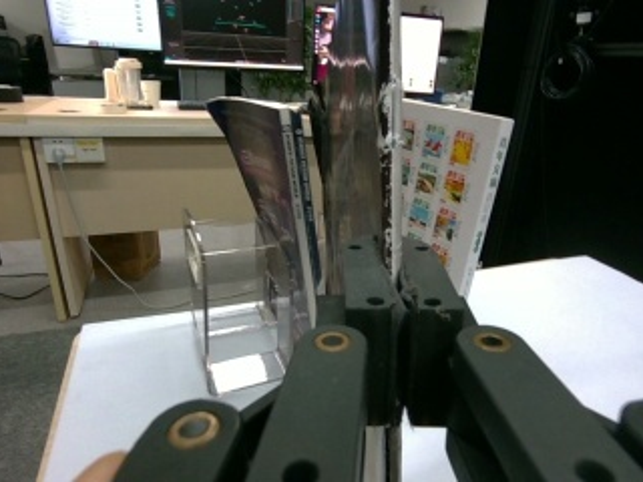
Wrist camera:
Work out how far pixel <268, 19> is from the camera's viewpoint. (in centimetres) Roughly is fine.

183 centimetres

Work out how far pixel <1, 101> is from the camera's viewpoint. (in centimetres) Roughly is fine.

158 centimetres

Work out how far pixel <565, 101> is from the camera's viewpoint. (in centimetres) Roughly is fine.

142 centimetres

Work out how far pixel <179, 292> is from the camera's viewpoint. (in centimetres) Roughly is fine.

187 centimetres

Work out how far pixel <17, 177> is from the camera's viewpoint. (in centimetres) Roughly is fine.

142 centimetres

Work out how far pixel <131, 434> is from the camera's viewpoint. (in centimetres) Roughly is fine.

37 centimetres

